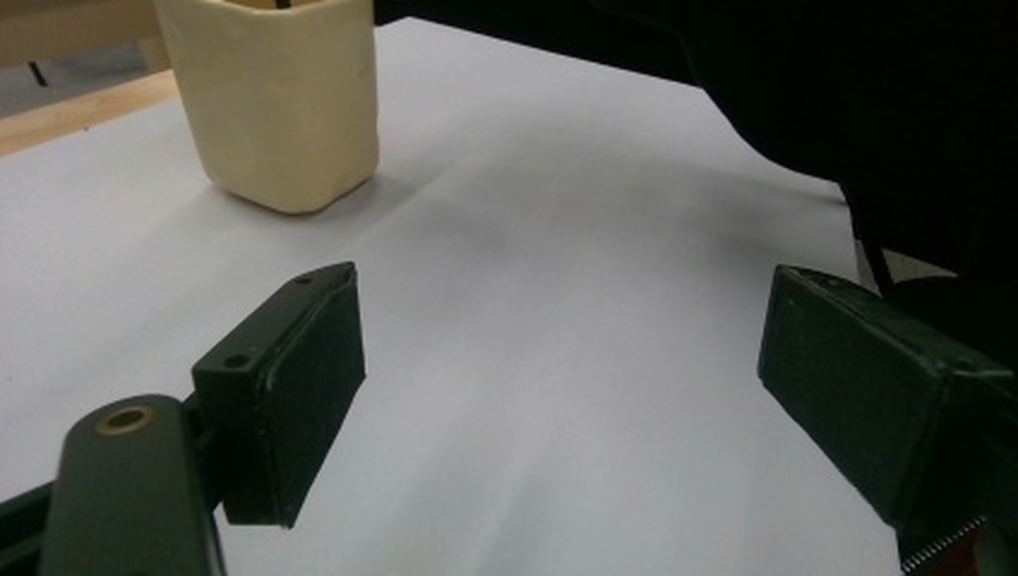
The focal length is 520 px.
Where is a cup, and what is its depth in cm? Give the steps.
Pixel: (270, 102)
Edges: (186, 106), (375, 106)
Size in pixels = 375 - 186 = 189 px
Physical size ≈ 9.7 cm
Distance = focal length × physical size / size in pixels = 520 × 9.7 / 189 = 26.7 cm
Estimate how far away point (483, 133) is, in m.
0.40
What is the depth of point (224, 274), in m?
0.26
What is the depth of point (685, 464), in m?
0.20
